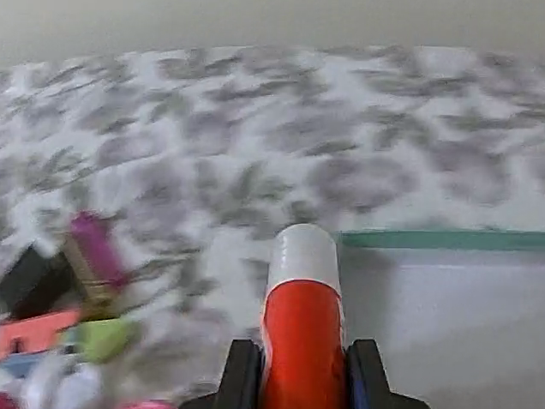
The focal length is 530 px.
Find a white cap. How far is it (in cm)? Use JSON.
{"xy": [304, 259], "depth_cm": 13.9}
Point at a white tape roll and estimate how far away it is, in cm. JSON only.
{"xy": [65, 393], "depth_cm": 28.0}
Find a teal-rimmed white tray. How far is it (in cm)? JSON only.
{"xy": [511, 243], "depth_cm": 28.4}
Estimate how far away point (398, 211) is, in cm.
34.2
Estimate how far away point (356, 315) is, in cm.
30.1
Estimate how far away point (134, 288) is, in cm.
35.1
